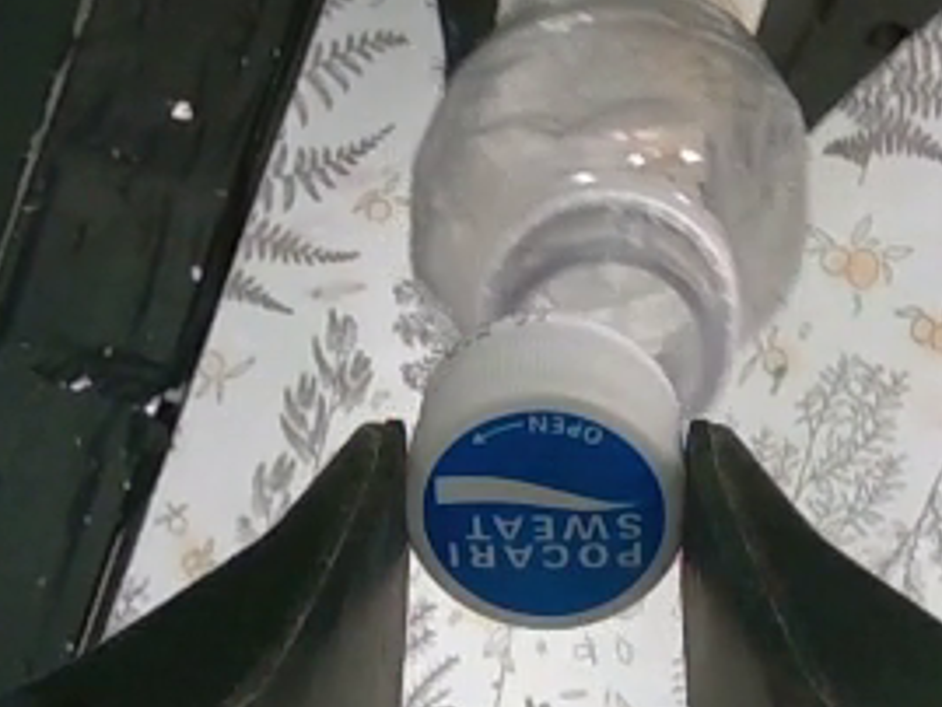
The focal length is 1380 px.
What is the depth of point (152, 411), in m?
0.445
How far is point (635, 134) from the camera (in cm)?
17.6
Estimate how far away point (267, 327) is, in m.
0.445
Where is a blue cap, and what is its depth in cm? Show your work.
Pixel: (548, 519)
Endpoints: (546, 316), (546, 628)
Size in the image = 628 - 316 = 312 px
True size ≈ 3.1 cm
Depth = focal length * true size / size in the image = 1380 * 3.1 / 312 = 13.7 cm
